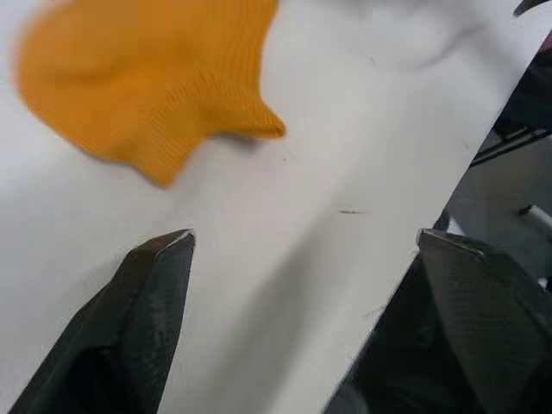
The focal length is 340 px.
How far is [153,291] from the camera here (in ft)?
0.23

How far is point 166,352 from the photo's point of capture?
0.249 ft

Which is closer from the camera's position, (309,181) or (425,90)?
(309,181)

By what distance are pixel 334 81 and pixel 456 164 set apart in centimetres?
10.2

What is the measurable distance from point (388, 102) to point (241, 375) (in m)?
0.17

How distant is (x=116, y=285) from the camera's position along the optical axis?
0.07 m

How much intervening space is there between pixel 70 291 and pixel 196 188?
54mm

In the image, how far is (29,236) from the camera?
103mm

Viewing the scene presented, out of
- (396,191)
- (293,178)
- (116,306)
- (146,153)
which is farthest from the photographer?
(396,191)

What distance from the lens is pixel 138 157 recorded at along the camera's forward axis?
0.12 m

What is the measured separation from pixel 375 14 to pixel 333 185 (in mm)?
144

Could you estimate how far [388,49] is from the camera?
226mm

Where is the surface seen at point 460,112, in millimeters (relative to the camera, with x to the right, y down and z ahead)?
(134, -67, 246)

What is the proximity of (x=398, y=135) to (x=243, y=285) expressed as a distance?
13.4 cm

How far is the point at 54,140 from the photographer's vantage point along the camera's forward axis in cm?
11.3

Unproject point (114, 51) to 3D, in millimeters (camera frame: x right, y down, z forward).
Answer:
(-60, -57, 126)

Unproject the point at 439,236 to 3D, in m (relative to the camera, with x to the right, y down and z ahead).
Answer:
(0.043, 0.008, 0.089)

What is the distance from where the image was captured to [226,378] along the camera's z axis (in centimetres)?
11.6

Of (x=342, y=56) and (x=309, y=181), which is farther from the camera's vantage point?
(x=342, y=56)

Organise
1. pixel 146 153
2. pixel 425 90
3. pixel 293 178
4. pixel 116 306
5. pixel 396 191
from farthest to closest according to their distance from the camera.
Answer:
pixel 425 90 → pixel 396 191 → pixel 293 178 → pixel 146 153 → pixel 116 306

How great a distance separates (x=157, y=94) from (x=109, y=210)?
0.154ft

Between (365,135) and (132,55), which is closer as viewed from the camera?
(132,55)

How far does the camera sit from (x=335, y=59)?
0.20 metres
